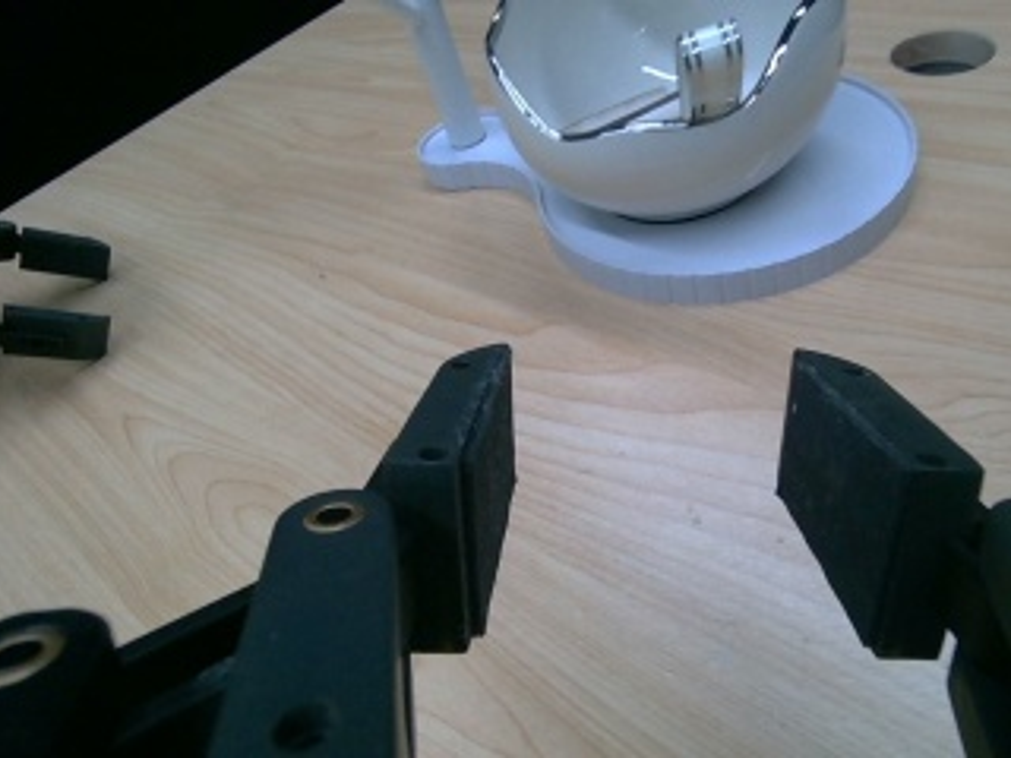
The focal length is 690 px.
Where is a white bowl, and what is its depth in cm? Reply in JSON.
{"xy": [652, 159], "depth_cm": 23.7}
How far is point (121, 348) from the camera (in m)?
0.34
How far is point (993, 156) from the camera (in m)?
0.29
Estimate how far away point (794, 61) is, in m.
0.23
